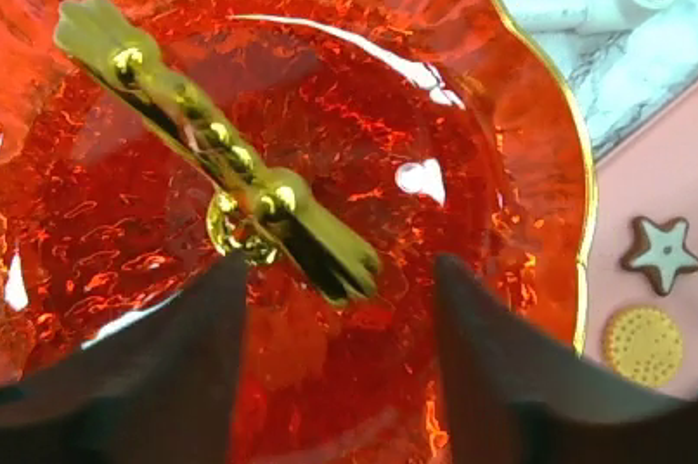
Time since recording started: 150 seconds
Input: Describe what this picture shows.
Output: A gripper is above a glossy translucent red-orange piece with a gold rim and a gold candy-shaped handle, beside a star-shaped item and a round yellow one on a pink surface.
Input: Please estimate the fingertips' distance from the star cookie at pixel (662, 251). I need it in m.
Output: 0.318 m.
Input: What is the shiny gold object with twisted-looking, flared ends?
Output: A candy-shaped lid handle
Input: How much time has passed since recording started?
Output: 150 seconds
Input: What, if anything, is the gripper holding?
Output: The gripper isn't holding anything.
